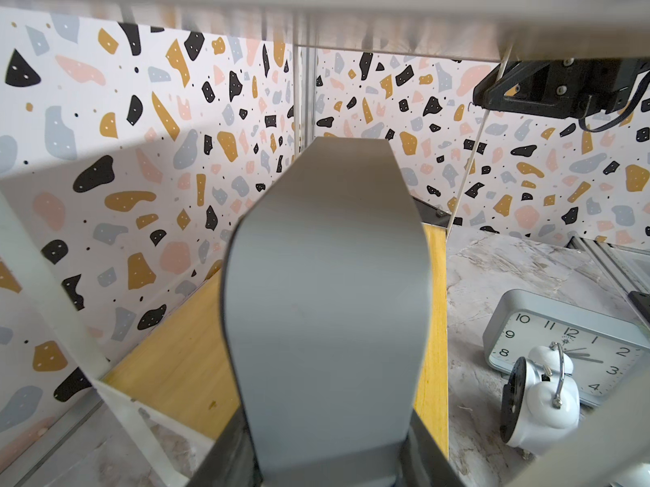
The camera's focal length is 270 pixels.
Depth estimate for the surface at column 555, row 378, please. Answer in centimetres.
26.1 centimetres
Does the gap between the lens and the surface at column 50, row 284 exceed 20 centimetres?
no
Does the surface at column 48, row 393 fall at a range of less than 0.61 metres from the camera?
yes
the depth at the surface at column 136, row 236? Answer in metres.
0.354 metres
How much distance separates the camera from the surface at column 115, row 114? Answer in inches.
11.9 inches
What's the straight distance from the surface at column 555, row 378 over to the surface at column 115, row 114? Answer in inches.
20.5 inches
